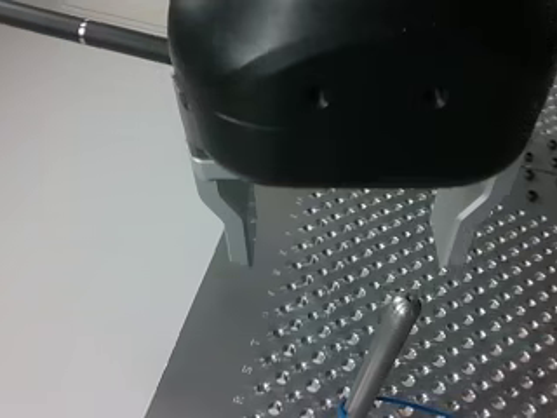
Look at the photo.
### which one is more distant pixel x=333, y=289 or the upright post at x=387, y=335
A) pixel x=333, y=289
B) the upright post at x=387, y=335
A) pixel x=333, y=289

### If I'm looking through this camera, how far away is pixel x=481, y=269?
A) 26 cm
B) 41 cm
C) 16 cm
B) 41 cm

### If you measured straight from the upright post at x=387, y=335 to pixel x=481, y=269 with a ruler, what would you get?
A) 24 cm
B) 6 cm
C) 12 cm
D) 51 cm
A) 24 cm

